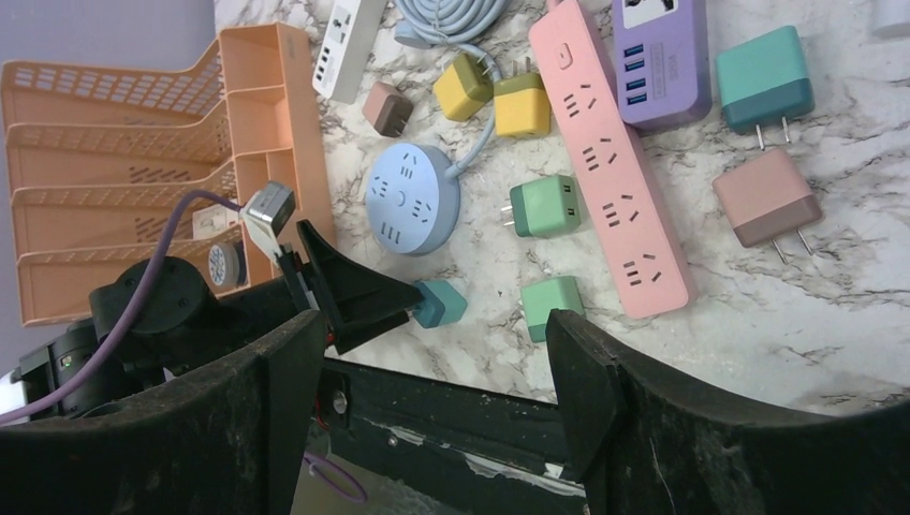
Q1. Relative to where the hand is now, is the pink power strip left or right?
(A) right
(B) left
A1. A

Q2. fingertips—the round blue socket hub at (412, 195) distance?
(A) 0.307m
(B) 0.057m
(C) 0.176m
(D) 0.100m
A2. A

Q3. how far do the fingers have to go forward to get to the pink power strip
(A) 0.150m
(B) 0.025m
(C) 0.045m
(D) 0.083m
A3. A

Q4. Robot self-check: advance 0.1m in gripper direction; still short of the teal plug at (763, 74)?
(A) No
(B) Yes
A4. B

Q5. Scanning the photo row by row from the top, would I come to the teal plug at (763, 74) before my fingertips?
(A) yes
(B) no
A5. A

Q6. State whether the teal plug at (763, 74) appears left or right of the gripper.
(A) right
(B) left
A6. A

